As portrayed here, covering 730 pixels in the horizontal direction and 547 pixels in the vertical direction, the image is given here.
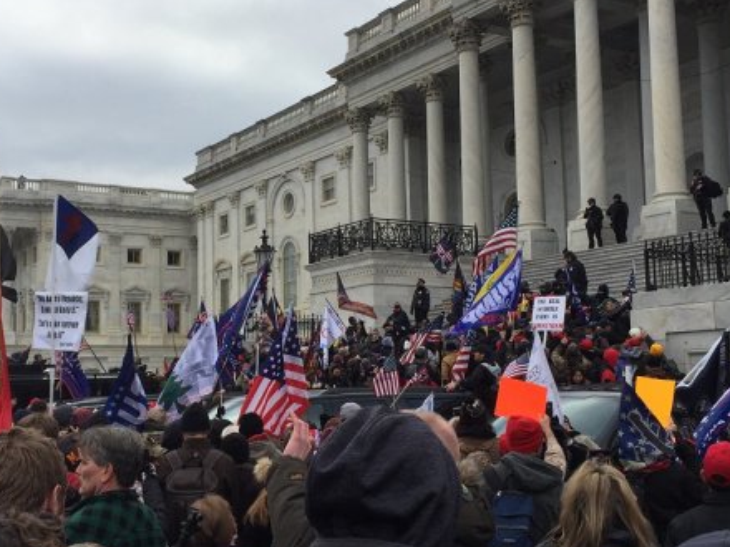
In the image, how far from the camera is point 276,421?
36.0ft

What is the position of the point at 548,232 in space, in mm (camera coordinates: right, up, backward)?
(5388, 1198, -30543)

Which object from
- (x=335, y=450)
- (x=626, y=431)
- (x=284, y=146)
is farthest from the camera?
(x=284, y=146)

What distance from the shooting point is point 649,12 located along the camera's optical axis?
26774 mm

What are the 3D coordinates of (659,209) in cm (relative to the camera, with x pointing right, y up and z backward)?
(713, 155, -2533)

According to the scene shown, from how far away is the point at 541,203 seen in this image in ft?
102

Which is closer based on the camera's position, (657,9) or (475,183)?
(657,9)

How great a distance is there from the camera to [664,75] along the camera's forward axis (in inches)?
1022

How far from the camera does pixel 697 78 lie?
33.3 m

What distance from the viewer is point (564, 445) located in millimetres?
7644

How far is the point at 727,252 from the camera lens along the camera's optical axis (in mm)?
18209

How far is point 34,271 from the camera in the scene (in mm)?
69494

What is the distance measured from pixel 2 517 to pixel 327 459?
39.0 inches

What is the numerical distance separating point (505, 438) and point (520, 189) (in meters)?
25.6

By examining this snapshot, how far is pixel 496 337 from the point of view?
19.5 metres

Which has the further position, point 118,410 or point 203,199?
point 203,199

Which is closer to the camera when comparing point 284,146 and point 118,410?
point 118,410

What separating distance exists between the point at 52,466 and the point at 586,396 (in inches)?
263

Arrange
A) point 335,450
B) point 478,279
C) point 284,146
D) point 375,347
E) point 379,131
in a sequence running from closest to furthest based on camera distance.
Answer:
1. point 335,450
2. point 478,279
3. point 375,347
4. point 379,131
5. point 284,146

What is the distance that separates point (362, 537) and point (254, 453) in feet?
18.8

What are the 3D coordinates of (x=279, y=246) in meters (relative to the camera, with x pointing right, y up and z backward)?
(-4.55, 1.45, -53.89)

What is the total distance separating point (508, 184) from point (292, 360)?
102 ft

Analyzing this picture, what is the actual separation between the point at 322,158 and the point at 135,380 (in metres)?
41.0
